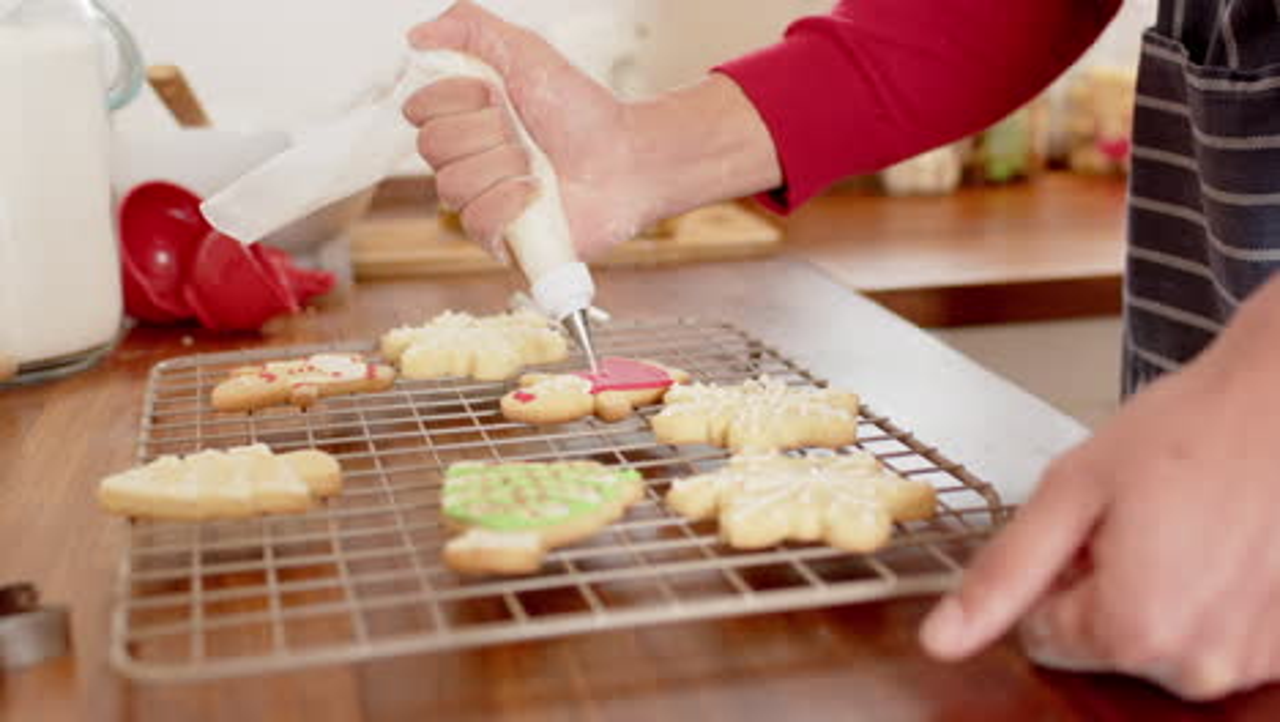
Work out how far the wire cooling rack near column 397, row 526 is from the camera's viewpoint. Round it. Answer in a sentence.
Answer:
From where the picture was taken, the wire cooling rack near column 397, row 526 is about 76 cm away.
